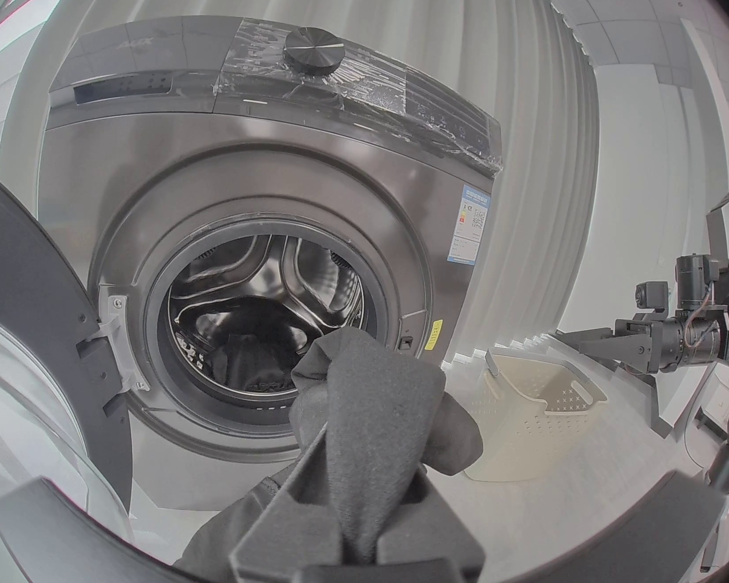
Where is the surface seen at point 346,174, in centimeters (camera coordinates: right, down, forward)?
(-1.8, -12.2, 22.4)

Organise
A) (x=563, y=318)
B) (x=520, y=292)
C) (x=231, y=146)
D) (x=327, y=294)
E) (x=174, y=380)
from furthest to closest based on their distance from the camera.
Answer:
(x=563, y=318), (x=520, y=292), (x=327, y=294), (x=174, y=380), (x=231, y=146)

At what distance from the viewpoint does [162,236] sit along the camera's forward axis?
17.4cm

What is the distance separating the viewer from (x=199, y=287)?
0.454 meters

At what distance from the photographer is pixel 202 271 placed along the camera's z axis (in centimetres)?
44.8

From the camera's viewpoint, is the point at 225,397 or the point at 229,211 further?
the point at 225,397

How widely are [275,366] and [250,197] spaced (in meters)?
0.355

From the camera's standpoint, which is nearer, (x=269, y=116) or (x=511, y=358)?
(x=269, y=116)

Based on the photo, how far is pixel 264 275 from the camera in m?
0.494

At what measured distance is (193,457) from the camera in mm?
260

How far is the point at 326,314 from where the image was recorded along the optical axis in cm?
61.0

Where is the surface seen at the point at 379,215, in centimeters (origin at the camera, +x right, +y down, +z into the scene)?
(1.7, -8.7, 25.8)

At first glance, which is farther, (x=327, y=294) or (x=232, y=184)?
(x=327, y=294)

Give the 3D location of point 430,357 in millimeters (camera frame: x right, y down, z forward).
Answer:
(112, 111, 376)

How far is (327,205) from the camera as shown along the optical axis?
0.767 feet

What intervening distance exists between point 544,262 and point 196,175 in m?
1.732

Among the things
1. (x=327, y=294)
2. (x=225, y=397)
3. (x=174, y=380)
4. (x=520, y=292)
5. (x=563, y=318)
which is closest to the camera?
(x=174, y=380)

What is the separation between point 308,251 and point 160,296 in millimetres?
368

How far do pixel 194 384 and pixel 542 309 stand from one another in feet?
6.608

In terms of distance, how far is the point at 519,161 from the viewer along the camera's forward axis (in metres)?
0.884

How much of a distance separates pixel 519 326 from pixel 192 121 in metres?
1.795

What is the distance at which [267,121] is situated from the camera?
6.75 inches

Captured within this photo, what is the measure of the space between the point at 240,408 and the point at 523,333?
1796 mm
